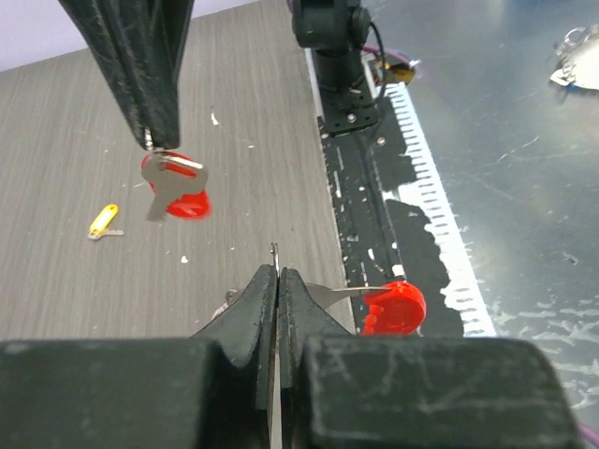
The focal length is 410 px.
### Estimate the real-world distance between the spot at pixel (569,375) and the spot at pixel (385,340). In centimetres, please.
I get 41.6 centimetres.

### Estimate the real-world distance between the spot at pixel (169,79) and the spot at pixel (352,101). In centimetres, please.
I get 45.3 centimetres.

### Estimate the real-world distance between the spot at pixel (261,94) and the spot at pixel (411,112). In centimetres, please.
I get 22.5 centimetres.

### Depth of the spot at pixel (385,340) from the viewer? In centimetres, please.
It's 3.5 centimetres away.

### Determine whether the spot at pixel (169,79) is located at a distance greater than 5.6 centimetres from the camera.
Yes.

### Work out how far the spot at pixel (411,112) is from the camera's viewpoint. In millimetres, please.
Its depth is about 543 millimetres.

